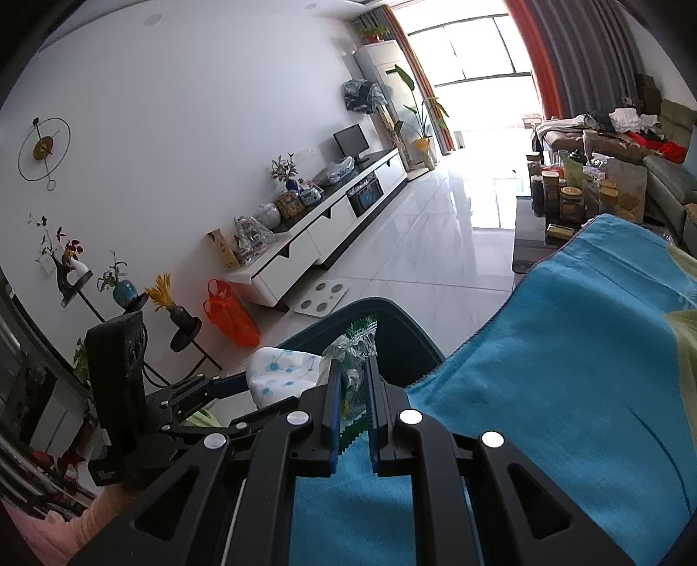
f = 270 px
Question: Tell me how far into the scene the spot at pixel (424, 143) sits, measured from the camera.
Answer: 2.59 meters

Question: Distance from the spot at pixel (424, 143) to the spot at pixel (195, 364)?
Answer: 3.07 meters

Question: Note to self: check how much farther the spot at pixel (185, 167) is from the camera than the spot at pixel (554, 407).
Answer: 1.16 meters

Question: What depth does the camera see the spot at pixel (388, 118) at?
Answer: 2.45 meters

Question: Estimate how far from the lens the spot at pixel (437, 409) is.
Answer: 0.15 meters

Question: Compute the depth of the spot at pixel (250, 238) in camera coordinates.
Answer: 1.56 meters

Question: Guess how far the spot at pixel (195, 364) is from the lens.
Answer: 1.46 meters

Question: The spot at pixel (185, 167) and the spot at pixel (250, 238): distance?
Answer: 0.66 meters

